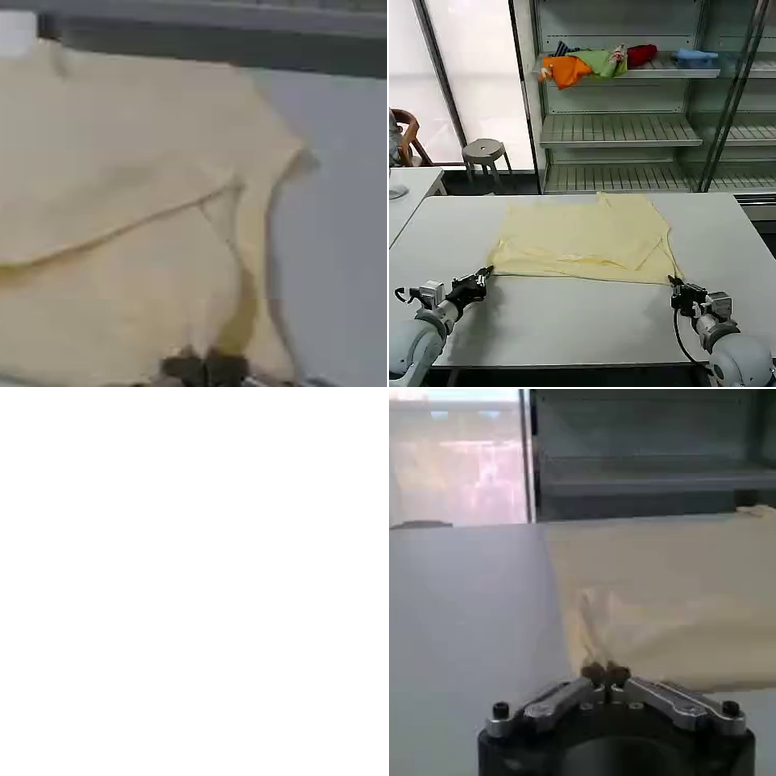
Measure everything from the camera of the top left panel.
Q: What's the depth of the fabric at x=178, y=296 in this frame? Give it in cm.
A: Depth: 26.5 centimetres.
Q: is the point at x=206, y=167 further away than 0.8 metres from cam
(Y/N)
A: N.
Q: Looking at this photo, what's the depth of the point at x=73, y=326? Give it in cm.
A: About 24.6 centimetres from the camera.
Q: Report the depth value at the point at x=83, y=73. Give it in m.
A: 0.511 metres.
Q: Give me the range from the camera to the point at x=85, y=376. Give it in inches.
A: The point at x=85, y=376 sits about 8.6 inches away.
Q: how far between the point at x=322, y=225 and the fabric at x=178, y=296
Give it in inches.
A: Straight line: 3.8 inches.
